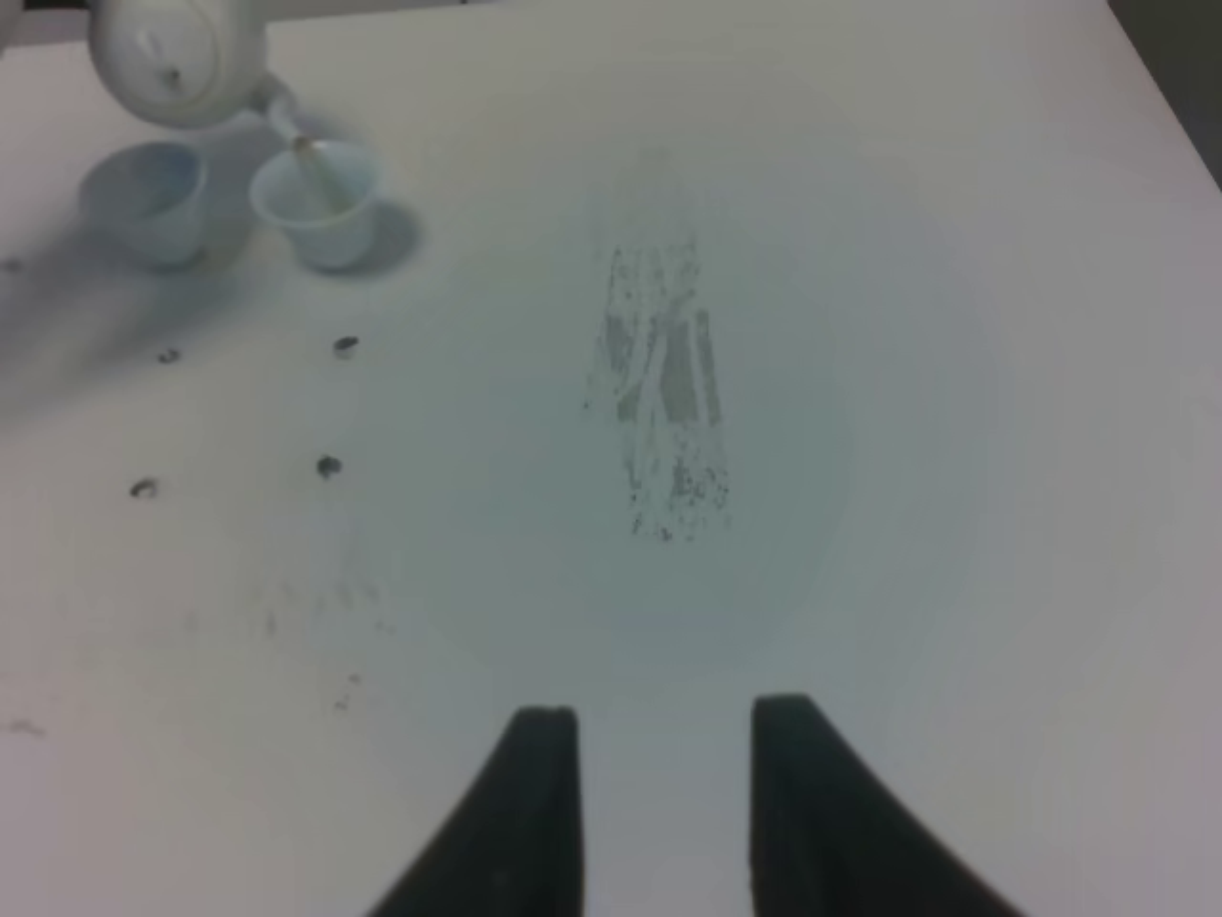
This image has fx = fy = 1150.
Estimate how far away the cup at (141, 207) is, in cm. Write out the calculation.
True size ≈ 5.1 cm
Endpoints: (138, 257), (145, 145)
Size in the image = √((145 - 138)² + (257 - 145)²) = 112 px
Distance from the camera = focal length · true size / size in the image = 1150 · 5.1 / 112 = 52.4 cm
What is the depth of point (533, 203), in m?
0.556
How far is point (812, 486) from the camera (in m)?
0.440
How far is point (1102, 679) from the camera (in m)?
0.384
